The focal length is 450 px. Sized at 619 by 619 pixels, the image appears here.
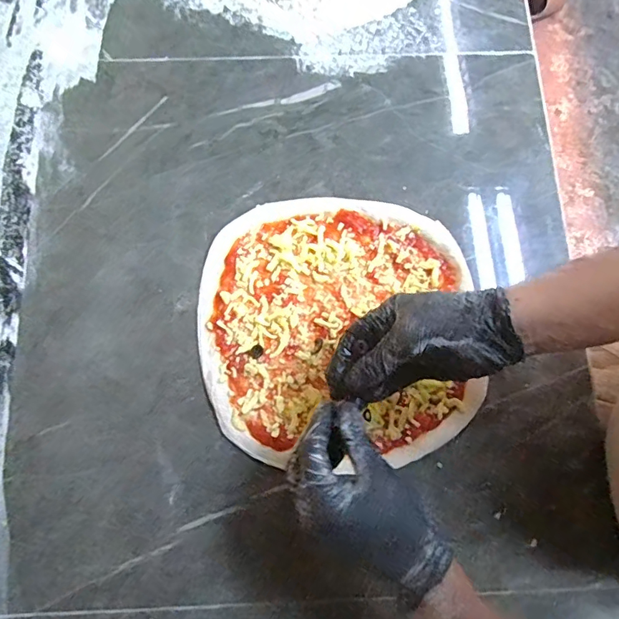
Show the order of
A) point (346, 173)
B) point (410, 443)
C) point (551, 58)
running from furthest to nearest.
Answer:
point (551, 58)
point (346, 173)
point (410, 443)

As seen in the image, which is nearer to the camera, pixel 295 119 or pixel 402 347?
pixel 402 347

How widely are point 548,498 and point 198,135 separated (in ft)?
1.771

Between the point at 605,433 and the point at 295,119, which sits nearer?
the point at 605,433

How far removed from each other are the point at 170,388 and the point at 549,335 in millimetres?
350

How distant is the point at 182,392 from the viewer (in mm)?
461

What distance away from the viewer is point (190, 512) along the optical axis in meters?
0.439

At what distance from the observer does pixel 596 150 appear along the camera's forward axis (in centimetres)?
158.2

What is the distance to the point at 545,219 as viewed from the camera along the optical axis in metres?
0.506

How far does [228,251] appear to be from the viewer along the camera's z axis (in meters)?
0.490

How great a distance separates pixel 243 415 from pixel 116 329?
0.161 metres

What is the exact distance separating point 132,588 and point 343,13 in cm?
67.9

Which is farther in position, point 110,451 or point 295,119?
point 295,119

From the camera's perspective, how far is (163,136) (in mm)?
522

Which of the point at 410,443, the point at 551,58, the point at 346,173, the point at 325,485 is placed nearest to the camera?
the point at 325,485

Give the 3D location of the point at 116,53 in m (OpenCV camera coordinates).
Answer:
(-0.236, -0.312, 0.551)

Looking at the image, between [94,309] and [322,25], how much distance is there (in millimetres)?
436

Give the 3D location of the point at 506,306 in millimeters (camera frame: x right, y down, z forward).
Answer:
(141, -2, 323)

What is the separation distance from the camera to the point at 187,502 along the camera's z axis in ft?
1.446

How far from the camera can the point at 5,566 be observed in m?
0.429

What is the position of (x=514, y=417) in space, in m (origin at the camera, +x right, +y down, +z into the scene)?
(0.209, 0.111, 0.461)

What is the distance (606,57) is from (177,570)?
2.090 metres

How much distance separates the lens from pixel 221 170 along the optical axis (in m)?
0.515
